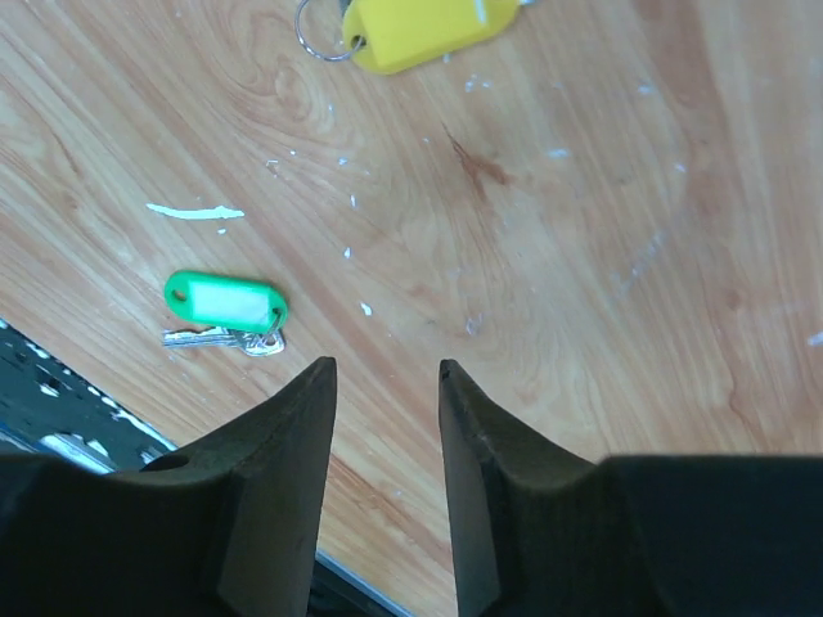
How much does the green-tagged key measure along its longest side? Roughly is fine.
5 centimeters
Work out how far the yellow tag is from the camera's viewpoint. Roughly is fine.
13 centimeters
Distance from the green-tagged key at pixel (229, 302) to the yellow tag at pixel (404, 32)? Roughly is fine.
12 centimeters
